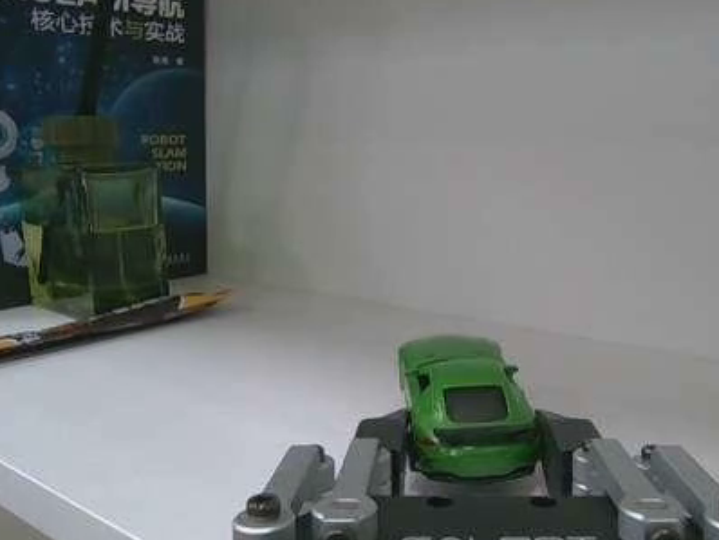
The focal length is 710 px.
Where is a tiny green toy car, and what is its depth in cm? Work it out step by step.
Position in the image: (470, 412)
Edge pixels: (409, 415), (525, 398)
Size in pixels = √((525 - 409)² + (415 - 398)²) = 117 px
Actual size ≈ 3.6 cm
Distance from the camera = focal length × actual size / size in pixels = 710 × 3.6 / 117 = 21.8 cm
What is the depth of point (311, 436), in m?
0.249
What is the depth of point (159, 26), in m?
0.466
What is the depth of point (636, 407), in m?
0.271
